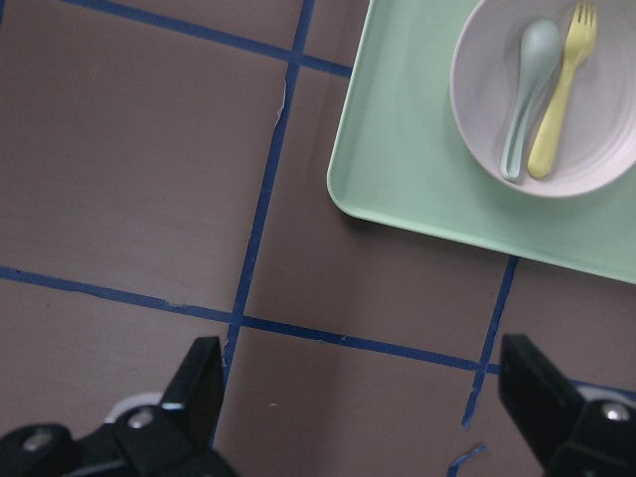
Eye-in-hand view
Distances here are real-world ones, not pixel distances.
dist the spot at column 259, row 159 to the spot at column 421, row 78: 15.6 centimeters
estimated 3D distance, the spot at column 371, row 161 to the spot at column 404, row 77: 7.8 centimeters
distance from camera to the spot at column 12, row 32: 36.6 centimeters
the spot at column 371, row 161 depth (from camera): 40.6 centimeters
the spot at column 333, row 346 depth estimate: 42.3 centimeters
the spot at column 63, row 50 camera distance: 37.1 centimeters
